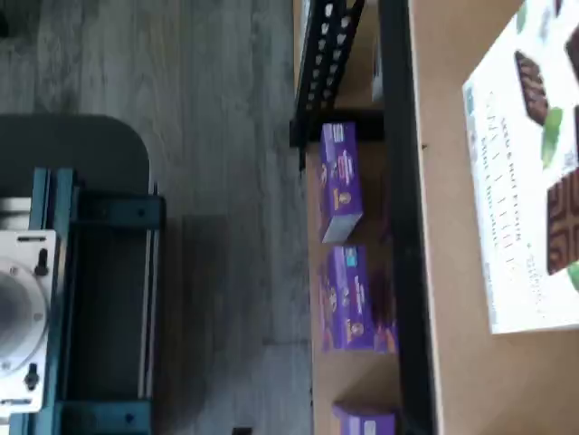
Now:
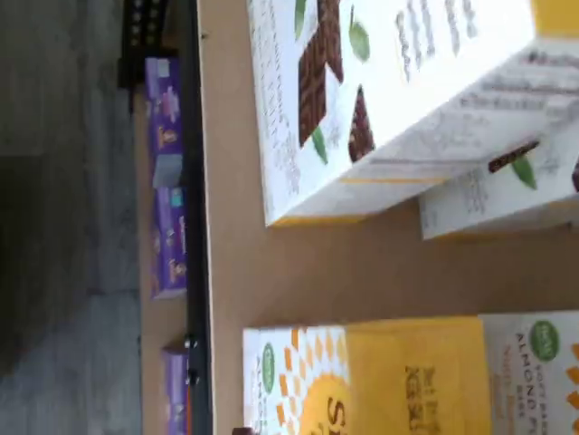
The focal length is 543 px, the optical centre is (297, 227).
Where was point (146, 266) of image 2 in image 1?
[317, 319]
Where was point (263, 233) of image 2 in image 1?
[489, 341]
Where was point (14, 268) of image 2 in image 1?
[201, 317]
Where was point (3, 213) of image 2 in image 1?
[192, 267]
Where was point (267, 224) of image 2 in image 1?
[493, 331]
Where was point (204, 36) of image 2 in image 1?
[424, 146]
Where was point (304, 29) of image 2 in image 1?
[556, 161]
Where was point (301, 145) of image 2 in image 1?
[550, 273]
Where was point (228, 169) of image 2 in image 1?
[451, 276]
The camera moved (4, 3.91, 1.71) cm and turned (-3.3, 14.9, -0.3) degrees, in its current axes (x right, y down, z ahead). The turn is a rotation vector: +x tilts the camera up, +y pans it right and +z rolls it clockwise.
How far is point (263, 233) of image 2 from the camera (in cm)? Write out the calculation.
Same point in image 1: (489, 341)
Lens distortion: small
Corrected for the turn = (489, 341) rotated by (3.3, -14.9, 0.3) degrees = (339, 304)
Disparity in x = 339 - 263 = 76 px
Pixels from centre = 339 - 297 = 42 px
Depth = (focal length * move right - pixels from centre * move ahead) / disparity = (543 * 4 - 42 * 1.71) / 76 = (2172 - 71.82) / 76 = 2100.18 / 76 = 27.6 cm
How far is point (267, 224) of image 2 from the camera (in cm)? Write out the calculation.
Same point in image 1: (493, 331)
Lens distortion: small
Corrected for the turn = (493, 331) rotated by (3.3, -14.9, 0.3) degrees = (343, 294)
Disparity in x = 343 - 267 = 76 px
Pixels from centre = 343 - 297 = 46 px
Depth = (focal length * move right - pixels from centre * move ahead) / disparity = (543 * 4 - 46 * 1.71) / 76 = (2172 - 78.66) / 76 = 2093.34 / 76 = 27.5 cm
